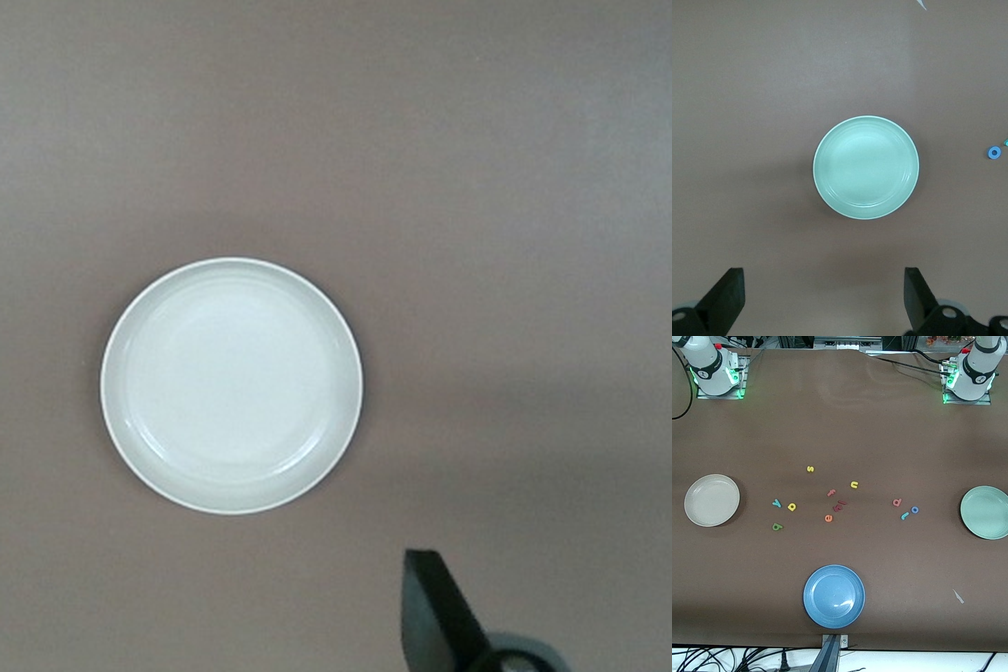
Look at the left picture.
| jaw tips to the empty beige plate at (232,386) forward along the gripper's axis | 38.8 centimetres |
